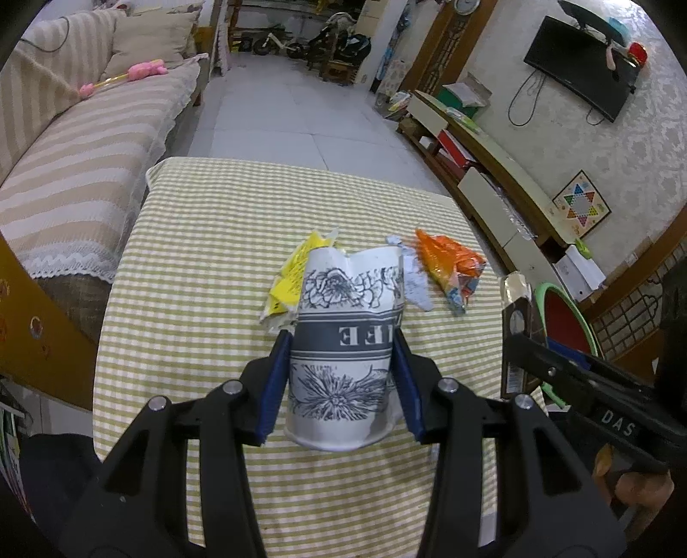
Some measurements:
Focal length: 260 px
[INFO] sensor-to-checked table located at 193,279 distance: 0.234 m.
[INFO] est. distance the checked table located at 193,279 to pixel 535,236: 1.382 m.
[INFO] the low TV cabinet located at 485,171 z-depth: 1.315 m.
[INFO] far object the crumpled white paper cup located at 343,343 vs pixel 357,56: Pixel 357,56.
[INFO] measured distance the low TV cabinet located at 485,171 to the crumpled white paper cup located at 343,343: 1.599 m.
